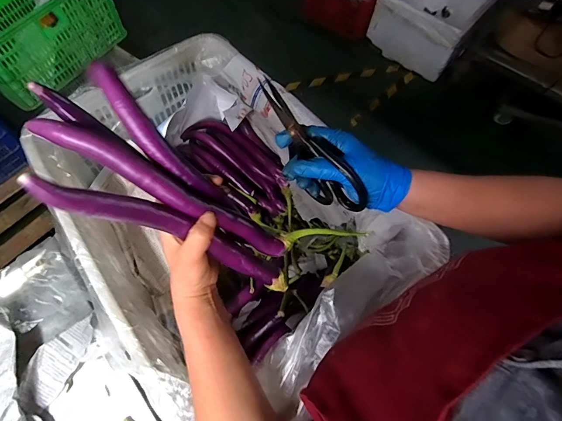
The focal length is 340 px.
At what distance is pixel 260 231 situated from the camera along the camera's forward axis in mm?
382

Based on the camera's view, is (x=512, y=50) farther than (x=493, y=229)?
Yes

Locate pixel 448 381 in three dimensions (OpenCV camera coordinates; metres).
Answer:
(0.097, 0.100, 0.228)

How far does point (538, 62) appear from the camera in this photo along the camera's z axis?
1.426m

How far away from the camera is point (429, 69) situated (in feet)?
5.741

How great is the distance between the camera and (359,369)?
286 millimetres

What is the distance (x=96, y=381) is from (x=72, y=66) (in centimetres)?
136.6

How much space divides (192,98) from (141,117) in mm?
496

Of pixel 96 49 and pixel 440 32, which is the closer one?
pixel 96 49

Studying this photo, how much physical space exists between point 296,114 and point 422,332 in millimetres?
405

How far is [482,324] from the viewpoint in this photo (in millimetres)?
246

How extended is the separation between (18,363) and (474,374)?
0.539 meters

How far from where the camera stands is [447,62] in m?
1.666

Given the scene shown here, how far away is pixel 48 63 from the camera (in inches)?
47.95

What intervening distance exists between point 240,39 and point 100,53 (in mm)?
1284

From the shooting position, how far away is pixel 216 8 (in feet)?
7.448

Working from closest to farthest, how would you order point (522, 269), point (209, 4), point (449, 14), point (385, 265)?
point (522, 269) → point (385, 265) → point (449, 14) → point (209, 4)

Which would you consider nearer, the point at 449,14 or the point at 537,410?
the point at 537,410

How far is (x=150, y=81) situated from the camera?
2.082 feet

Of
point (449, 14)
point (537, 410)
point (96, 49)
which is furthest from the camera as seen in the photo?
point (449, 14)

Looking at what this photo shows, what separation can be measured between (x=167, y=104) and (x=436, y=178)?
570 mm

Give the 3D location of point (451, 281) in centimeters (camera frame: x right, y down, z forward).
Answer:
(13.6, 5.6, 30.3)

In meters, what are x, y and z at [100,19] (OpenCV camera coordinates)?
(-0.778, -0.825, 1.300)
